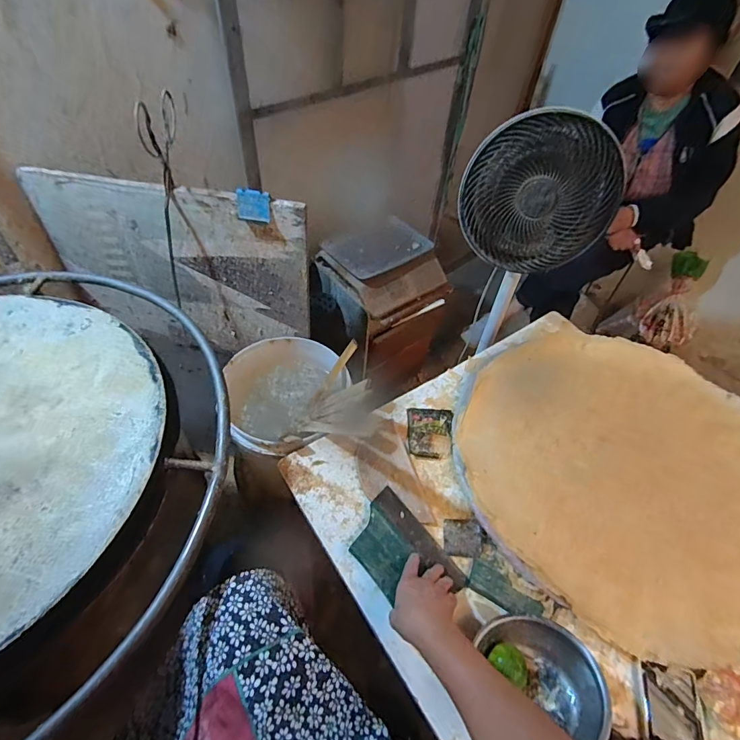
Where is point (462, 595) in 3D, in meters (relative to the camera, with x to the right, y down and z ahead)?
(0.144, 0.355, 0.653)

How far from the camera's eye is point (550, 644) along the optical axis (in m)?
0.596

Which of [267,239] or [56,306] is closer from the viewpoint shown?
[56,306]

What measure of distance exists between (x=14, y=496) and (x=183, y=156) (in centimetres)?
92.3

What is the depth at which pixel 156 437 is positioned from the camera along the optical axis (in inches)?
23.61

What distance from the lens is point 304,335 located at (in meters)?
1.055

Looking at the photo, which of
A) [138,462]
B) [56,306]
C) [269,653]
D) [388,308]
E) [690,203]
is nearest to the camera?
[269,653]

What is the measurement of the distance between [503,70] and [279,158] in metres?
1.239

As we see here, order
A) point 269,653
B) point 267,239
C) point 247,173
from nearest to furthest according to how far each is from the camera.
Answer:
point 269,653 < point 267,239 < point 247,173

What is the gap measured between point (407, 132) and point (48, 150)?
103.7 centimetres

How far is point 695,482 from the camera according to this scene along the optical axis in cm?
76.6

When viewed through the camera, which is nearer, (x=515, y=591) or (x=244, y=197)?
(x=515, y=591)

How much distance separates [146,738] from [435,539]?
0.512m

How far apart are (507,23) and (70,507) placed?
2.217m

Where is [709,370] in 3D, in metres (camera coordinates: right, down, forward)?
(1.423, 0.007, 1.818)

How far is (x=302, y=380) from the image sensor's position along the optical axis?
0.994 m

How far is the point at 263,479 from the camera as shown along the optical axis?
112.8 centimetres

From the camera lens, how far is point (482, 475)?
0.751 metres

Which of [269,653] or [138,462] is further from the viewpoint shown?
[138,462]

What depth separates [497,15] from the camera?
5.799ft

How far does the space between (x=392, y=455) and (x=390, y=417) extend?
8.7cm

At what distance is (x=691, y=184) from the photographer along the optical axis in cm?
141.5

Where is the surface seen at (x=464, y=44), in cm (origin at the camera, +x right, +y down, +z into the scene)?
(30.2, -105.7, 141.0)
